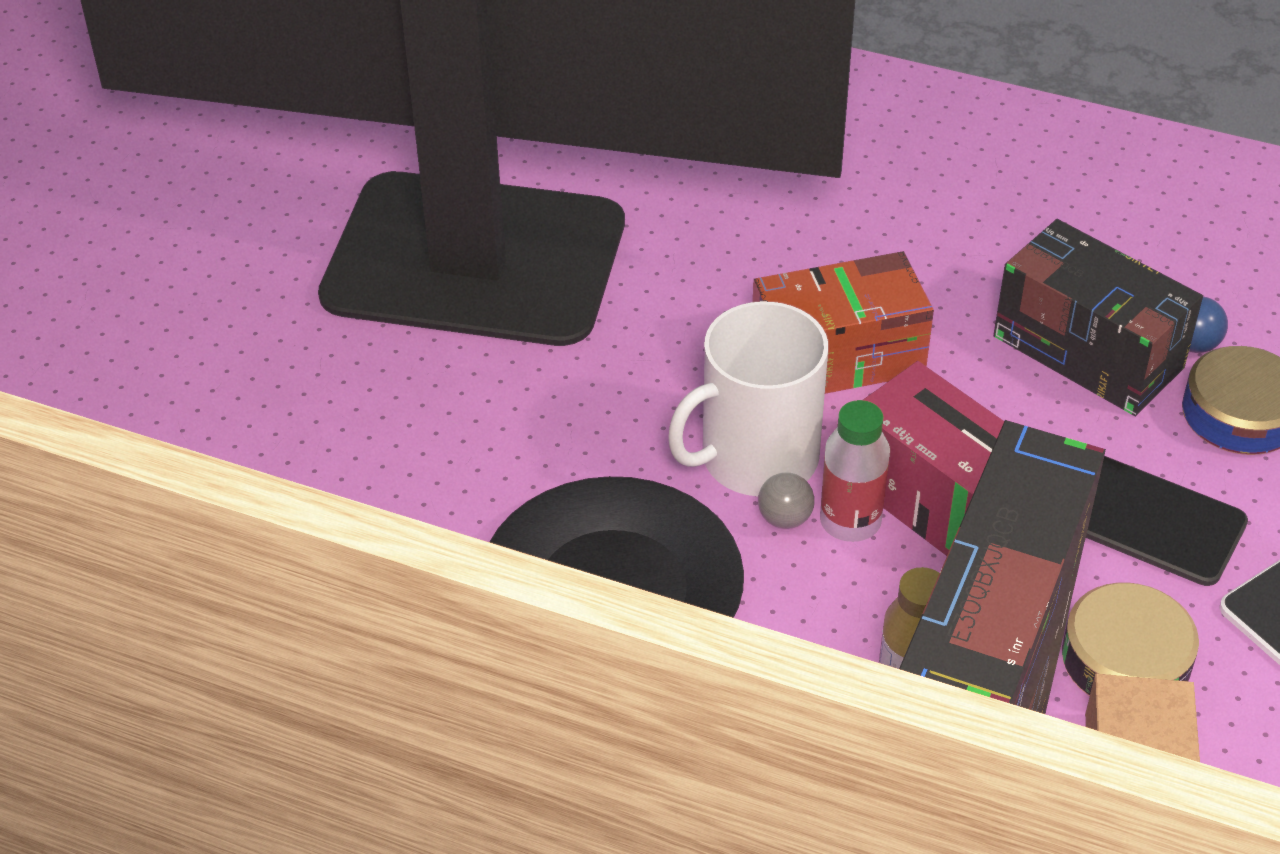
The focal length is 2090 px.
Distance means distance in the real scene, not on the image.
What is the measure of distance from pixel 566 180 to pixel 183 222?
315 mm

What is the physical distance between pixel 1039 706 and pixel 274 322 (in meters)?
0.70

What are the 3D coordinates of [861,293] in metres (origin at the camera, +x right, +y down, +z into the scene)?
(0.163, -0.098, 1.537)

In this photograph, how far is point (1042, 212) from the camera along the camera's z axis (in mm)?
1700

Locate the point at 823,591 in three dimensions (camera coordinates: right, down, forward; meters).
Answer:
(0.126, 0.113, 1.435)

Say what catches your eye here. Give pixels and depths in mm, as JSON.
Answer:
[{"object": "bottle", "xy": [855, 473], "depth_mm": 1412}, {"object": "box", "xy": [860, 315], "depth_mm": 1521}]

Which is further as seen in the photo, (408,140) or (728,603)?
(408,140)

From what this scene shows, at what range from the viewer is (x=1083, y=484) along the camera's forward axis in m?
1.10

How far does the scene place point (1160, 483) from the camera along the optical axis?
1.49m

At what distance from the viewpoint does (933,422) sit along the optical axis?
143.5 centimetres

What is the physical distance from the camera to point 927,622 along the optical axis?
3.425ft

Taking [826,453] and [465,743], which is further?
[826,453]

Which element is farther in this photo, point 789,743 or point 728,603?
point 728,603

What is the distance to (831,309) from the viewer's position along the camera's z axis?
152.6 cm

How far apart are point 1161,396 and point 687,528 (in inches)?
15.00

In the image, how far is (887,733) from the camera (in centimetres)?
69.2

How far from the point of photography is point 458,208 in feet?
5.21

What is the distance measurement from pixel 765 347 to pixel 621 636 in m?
0.80
